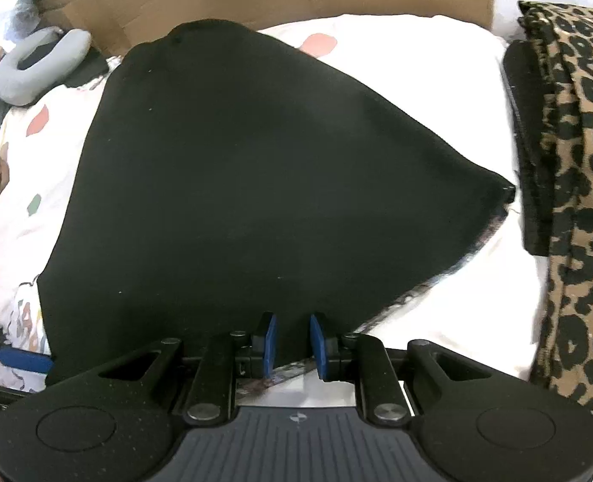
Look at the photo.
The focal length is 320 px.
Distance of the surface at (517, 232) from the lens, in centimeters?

~15.4 centimeters

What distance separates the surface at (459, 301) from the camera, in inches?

~5.8 inches

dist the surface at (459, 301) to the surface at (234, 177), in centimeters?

~17.5 centimeters

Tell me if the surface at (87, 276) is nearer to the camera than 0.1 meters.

nope

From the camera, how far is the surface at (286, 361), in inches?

~6.1 inches

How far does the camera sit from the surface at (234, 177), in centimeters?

~23.1 centimeters

